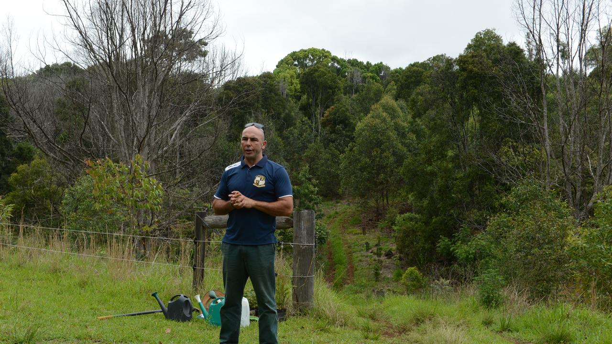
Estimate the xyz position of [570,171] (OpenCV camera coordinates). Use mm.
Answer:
(9946, -9, 17453)

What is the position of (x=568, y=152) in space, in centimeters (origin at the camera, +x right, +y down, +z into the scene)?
(1051, -80, 1861)

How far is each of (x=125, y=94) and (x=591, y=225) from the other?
1449 cm

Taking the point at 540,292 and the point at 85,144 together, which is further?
the point at 85,144

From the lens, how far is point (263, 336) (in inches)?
142

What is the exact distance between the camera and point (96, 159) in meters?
9.41

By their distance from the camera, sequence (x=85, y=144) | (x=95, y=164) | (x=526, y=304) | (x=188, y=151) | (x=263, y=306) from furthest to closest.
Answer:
1. (x=85, y=144)
2. (x=188, y=151)
3. (x=95, y=164)
4. (x=526, y=304)
5. (x=263, y=306)

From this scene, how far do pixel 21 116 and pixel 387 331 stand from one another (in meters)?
9.25

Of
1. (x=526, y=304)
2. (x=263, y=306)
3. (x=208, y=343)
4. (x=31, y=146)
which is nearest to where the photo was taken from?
(x=263, y=306)

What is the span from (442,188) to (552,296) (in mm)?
14624

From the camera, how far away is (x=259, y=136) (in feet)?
12.3

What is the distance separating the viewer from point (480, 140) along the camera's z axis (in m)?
23.2

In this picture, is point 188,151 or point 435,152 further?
point 435,152

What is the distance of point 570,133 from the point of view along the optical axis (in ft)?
58.2

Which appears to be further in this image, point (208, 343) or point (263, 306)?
point (208, 343)

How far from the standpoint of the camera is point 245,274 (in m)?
3.70

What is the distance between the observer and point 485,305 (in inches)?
277

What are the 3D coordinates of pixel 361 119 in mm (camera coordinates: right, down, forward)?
(5407, -5173, 45469)

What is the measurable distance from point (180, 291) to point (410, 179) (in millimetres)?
23382

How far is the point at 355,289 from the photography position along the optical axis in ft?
72.6

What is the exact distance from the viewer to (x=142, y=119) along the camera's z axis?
11.0 metres

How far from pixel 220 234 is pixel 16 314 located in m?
2.81

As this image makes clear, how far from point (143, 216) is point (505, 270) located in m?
9.36
